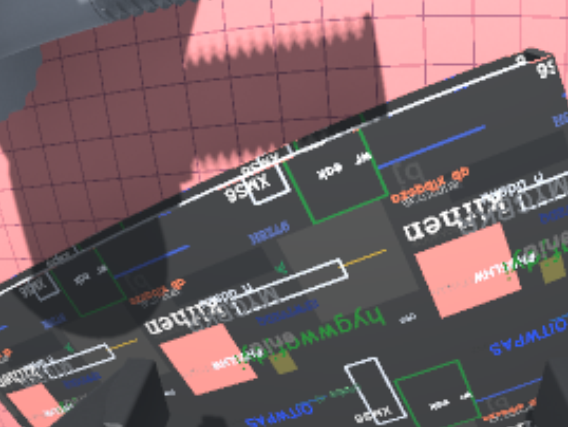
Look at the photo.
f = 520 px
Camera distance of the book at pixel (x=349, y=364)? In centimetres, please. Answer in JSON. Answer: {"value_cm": 11}
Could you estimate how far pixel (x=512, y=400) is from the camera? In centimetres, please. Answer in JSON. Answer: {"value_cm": 10}
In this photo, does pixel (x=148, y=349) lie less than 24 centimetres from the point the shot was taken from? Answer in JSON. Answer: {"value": true}
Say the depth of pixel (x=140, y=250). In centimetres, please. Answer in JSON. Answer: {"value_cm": 10}
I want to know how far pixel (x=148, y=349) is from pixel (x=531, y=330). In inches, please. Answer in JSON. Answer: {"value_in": 3}
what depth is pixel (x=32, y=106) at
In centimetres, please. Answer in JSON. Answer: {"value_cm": 11}
